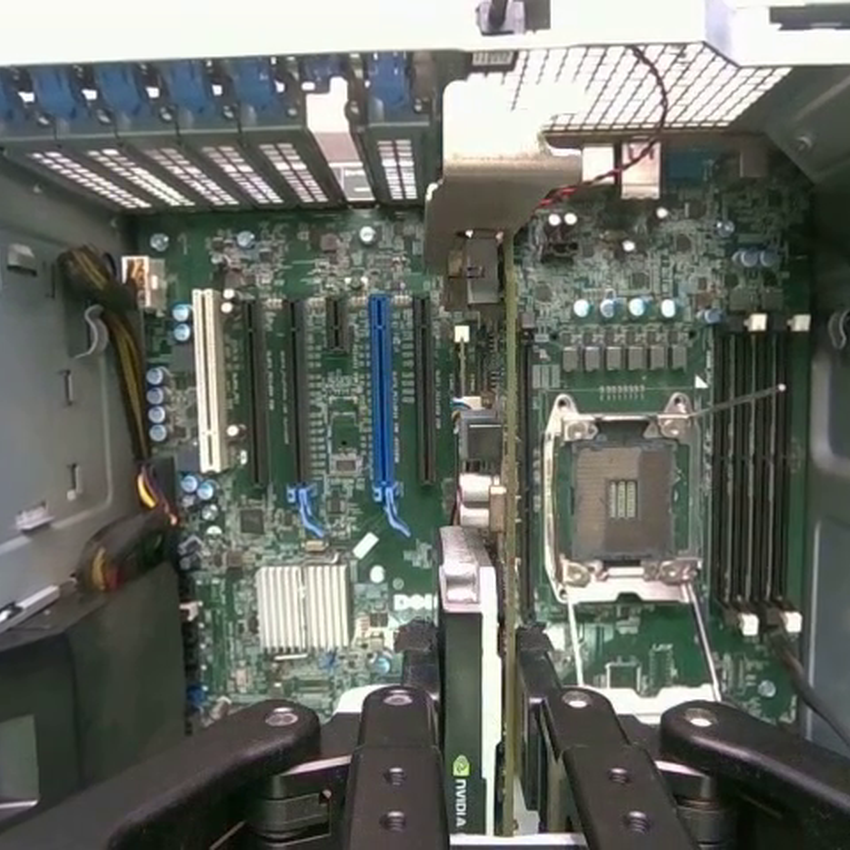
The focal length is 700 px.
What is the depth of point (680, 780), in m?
0.095
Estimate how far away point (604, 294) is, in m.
0.333
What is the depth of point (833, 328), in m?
0.315
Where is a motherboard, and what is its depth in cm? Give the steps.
Location: (332, 411)
Edge pixels: (151, 440), (805, 438)
Size in pixels = √((805 - 151)² + (440 - 438)²) = 654 px
Real size ≈ 31.7 cm
Distance from the camera = focal length × real size / size in pixels = 700 × 31.7 / 654 = 33.9 cm
